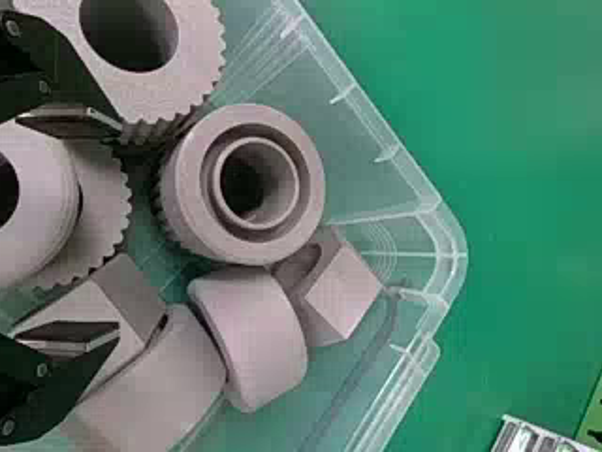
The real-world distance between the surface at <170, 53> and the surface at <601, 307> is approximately 0.693 metres.
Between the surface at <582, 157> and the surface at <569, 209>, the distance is 0.090 metres.
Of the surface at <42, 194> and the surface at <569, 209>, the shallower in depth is the surface at <42, 194>.
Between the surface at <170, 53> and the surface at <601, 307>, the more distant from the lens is the surface at <601, 307>.
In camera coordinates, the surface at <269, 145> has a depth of 0.253 metres.
